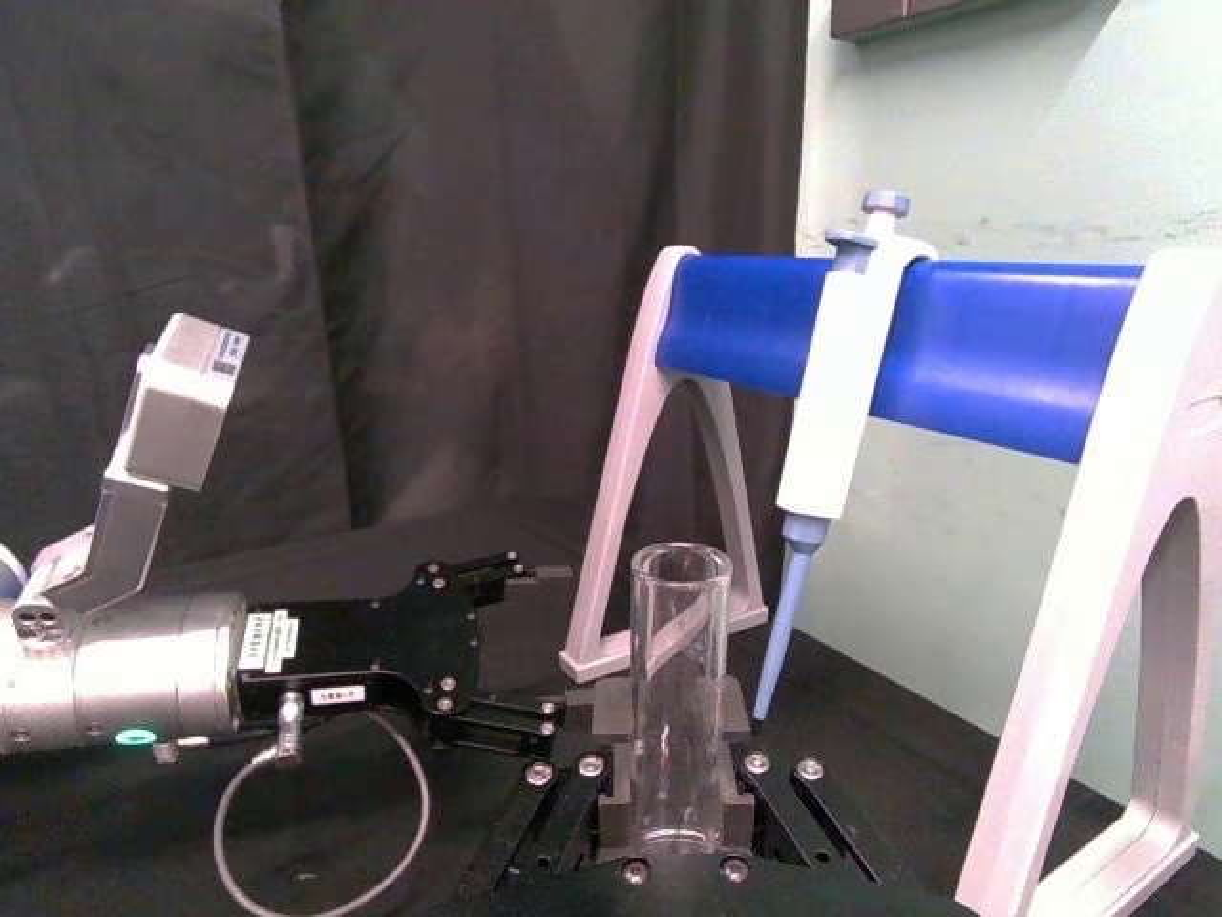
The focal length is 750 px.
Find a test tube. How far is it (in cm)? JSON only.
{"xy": [690, 640], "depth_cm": 13.2}
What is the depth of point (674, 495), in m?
0.935
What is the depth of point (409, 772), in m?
0.414
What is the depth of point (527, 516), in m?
0.787
